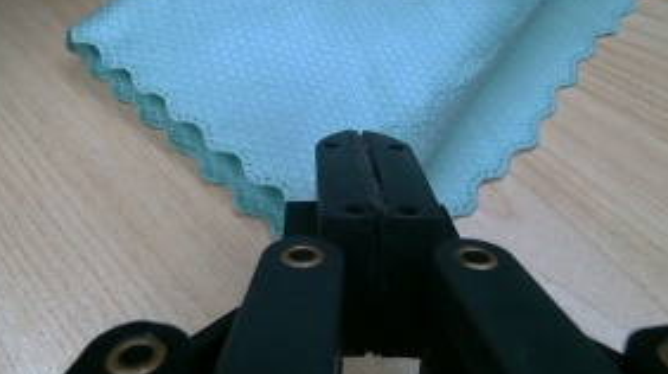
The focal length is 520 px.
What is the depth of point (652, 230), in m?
0.121
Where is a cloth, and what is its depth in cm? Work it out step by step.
Pixel: (396, 8)
Opposite edges: (79, 53), (591, 53)
Size in pixels = 591 − 79 = 512 px
Real size ≈ 15.5 cm
Distance from the camera = focal length × real size ÷ size in pixels = 520 × 15.5 ÷ 512 = 15.7 cm
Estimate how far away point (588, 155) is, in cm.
13.4
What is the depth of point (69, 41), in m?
0.155
